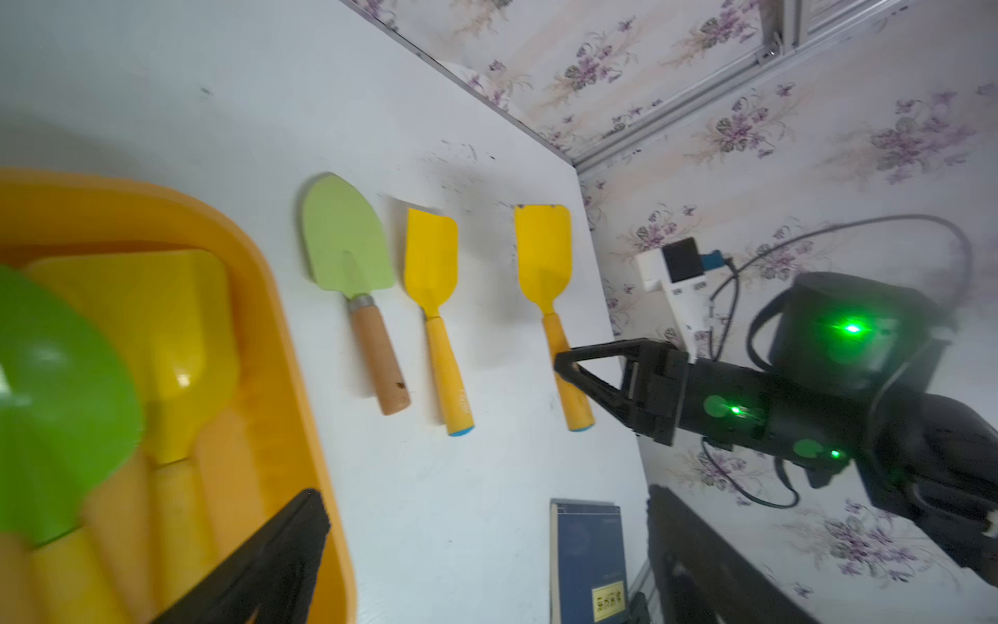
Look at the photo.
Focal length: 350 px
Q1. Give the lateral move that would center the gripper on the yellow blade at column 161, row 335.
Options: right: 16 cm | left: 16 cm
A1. left: 16 cm

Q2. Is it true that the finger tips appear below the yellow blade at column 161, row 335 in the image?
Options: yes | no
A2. yes

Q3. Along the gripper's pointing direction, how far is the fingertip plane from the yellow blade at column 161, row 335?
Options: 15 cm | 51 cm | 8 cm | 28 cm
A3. 8 cm

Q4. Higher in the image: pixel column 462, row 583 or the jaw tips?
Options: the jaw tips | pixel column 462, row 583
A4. the jaw tips

